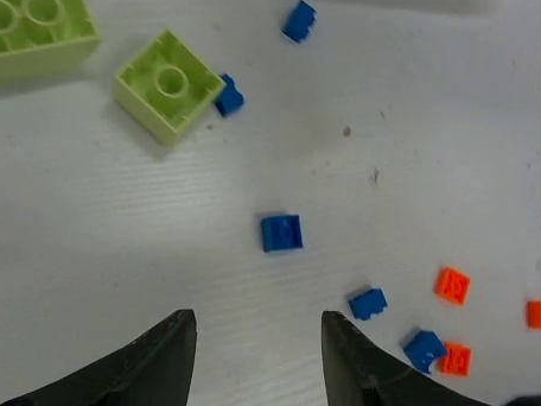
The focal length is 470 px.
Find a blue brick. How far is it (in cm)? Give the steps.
Location: (281, 230)
Edge pixels: (263, 235), (301, 230)
Size in pixels = sqrt((301 - 263)**2 + (235 - 230)**2) = 38 px
Actual size ~ 1.8 cm
Depth = focal length * actual size / size in pixels = 470 * 1.8 / 38 = 22.3 cm
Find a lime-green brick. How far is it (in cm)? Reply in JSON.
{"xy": [17, 29], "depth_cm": 16.8}
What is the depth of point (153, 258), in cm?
19.9
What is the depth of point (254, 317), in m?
0.21
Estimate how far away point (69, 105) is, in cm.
19.1
